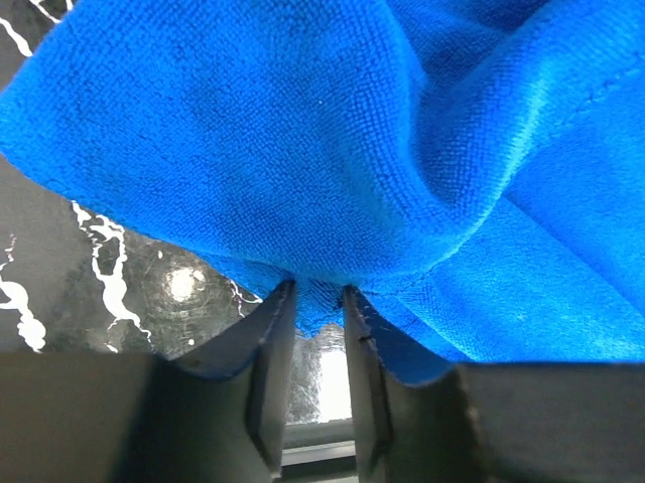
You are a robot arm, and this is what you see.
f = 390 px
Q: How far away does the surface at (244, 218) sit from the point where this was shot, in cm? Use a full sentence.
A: The distance from the camera to the surface at (244, 218) is 12.0 cm.
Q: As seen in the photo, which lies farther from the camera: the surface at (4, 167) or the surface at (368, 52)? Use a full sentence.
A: Of the surface at (4, 167) and the surface at (368, 52), the more remote from the camera is the surface at (4, 167).
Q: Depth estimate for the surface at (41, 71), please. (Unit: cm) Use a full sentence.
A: From where the picture was taken, the surface at (41, 71) is about 9.7 cm away.
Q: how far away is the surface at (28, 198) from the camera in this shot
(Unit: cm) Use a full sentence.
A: Looking through the camera, the surface at (28, 198) is about 12.5 cm away.
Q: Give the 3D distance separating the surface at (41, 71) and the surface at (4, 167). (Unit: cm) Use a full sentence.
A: The distance separating the surface at (41, 71) and the surface at (4, 167) is roughly 4.2 cm.
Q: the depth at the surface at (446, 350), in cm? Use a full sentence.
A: The depth of the surface at (446, 350) is 16.7 cm.
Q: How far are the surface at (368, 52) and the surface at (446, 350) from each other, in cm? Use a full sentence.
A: A string stretched from the surface at (368, 52) to the surface at (446, 350) would measure 12.4 cm.
